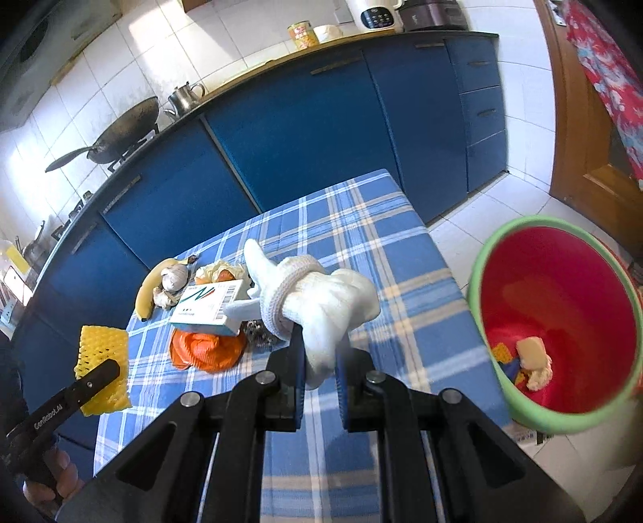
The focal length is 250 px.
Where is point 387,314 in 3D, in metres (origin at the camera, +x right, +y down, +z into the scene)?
(0.059, 0.042, 0.208)

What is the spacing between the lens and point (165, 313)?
0.350 m

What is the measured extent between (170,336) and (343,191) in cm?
34.7

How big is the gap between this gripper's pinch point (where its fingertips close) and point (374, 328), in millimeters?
90

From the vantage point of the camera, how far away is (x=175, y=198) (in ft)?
1.790

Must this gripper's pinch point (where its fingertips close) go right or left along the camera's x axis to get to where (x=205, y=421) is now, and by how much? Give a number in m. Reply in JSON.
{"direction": "left", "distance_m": 0.037}

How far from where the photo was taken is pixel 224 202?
0.612 metres

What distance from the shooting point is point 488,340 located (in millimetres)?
349

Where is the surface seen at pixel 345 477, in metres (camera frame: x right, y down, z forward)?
(0.018, 0.150, 0.127)

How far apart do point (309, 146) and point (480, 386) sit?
645 millimetres

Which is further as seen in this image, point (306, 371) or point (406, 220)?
point (406, 220)

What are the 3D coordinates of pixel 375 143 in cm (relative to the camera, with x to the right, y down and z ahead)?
(16.9, -37.6, 67.3)

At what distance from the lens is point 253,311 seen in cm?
13.6

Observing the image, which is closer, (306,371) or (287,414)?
(287,414)

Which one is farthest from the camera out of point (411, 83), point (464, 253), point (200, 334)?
point (464, 253)

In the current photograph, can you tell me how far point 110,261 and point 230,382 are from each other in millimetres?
636

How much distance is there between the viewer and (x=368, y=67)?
522 millimetres

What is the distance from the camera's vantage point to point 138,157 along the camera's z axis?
1.452 feet

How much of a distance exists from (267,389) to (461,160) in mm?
1095

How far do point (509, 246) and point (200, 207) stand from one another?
0.664 m

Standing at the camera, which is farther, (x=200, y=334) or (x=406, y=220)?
(x=406, y=220)

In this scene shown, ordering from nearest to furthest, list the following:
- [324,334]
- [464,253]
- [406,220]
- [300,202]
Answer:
1. [324,334]
2. [406,220]
3. [300,202]
4. [464,253]

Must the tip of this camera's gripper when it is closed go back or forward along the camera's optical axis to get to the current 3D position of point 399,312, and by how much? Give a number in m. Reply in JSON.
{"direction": "forward", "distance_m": 0.075}

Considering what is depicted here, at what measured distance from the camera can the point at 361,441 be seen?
0.144 m

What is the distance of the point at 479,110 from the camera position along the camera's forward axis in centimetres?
72.6

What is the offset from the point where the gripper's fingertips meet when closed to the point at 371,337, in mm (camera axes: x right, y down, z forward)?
(42, 24, 70)

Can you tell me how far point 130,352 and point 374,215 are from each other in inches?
18.19
